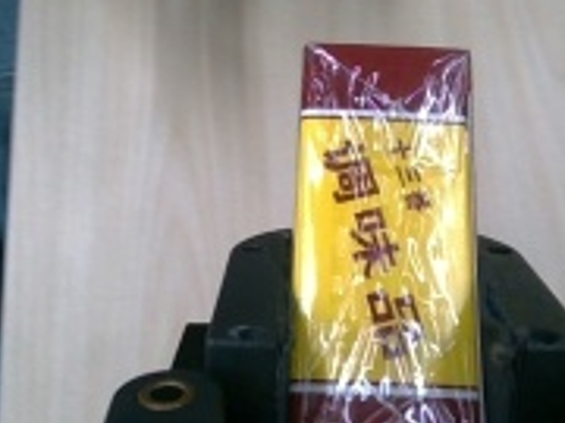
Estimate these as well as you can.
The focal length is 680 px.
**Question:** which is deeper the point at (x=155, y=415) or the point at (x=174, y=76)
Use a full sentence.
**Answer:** Depth comparison of the point at (x=155, y=415) and the point at (x=174, y=76): the farther is the point at (x=174, y=76).

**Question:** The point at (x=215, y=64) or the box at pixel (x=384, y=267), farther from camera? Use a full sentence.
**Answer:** Of the point at (x=215, y=64) and the box at pixel (x=384, y=267), the more distant from the viewpoint is the point at (x=215, y=64).

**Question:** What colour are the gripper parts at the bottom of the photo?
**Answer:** The gripper parts are black.

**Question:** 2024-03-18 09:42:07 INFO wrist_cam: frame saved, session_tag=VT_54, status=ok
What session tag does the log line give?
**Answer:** The session tag in the log line is VT_54.

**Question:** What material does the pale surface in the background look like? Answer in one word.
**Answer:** Wood

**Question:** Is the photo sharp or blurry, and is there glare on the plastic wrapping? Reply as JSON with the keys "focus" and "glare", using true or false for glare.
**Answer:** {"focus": "blurry", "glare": true}

